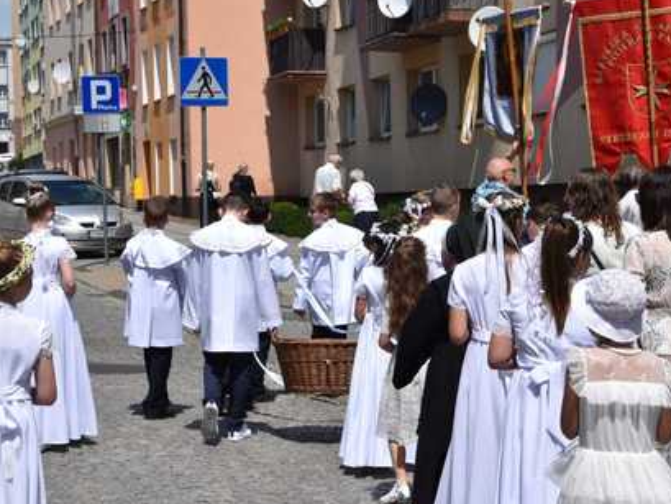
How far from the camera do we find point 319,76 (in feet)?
124

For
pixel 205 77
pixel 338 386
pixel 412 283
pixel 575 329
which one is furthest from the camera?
pixel 205 77

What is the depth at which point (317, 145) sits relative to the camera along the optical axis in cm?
3977

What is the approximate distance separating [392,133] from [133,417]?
21.3 metres

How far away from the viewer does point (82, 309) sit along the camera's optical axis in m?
19.5

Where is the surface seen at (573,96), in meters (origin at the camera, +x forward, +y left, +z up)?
(23.66, -3.90, 2.55)

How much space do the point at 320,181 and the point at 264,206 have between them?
15.8 metres

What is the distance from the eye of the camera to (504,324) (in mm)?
6026

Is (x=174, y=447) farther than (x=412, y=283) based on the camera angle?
Yes

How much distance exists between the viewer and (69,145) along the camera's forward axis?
220ft

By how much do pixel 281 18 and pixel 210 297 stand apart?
32093mm

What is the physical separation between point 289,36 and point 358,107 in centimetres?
463

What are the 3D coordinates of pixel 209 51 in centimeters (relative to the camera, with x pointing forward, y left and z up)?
(4230, 368, 583)

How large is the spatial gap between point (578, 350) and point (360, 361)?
14.2 feet

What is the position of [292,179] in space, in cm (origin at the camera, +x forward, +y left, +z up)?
(4263, 125, 212)

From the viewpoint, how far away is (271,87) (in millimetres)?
42264

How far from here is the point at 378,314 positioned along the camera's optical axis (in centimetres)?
884

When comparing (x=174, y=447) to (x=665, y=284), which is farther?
(x=174, y=447)

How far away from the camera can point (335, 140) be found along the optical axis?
3666 cm

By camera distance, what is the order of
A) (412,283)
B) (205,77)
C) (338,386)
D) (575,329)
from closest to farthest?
(575,329) < (412,283) < (338,386) < (205,77)

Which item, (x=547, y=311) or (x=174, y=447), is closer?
(x=547, y=311)

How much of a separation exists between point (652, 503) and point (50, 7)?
6859cm

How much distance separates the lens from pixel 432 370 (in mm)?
7004
